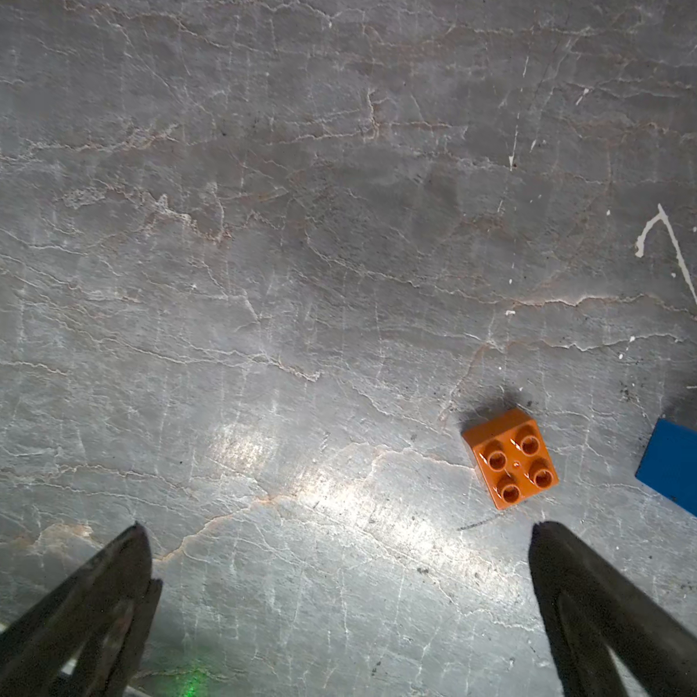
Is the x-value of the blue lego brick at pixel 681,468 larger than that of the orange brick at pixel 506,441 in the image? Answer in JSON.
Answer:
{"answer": "yes"}
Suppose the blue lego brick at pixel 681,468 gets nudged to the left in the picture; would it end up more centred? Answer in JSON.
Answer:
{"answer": "yes"}
